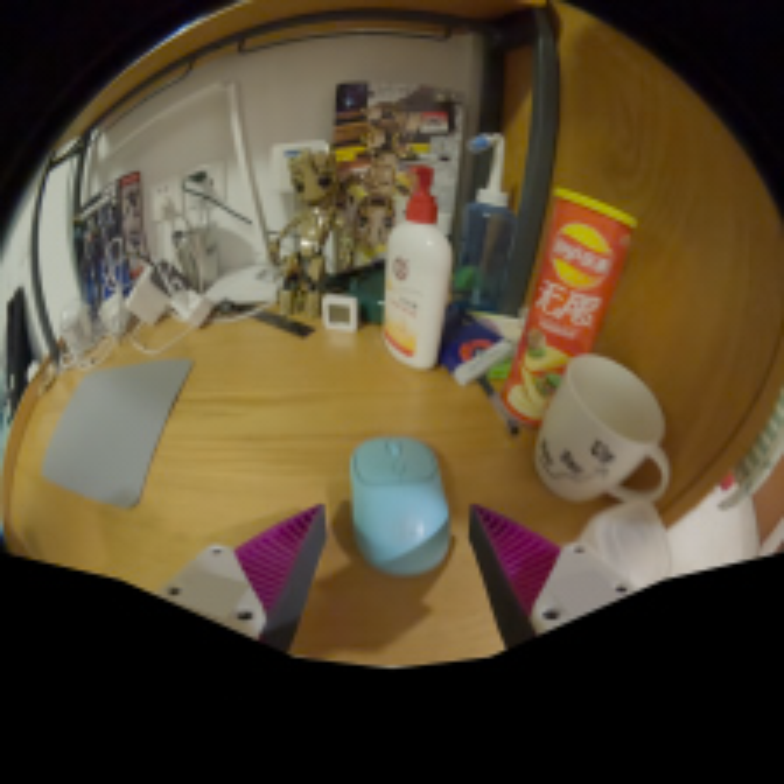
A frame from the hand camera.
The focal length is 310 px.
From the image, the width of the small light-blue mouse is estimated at 6 cm.
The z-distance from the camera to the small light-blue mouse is 17 cm.
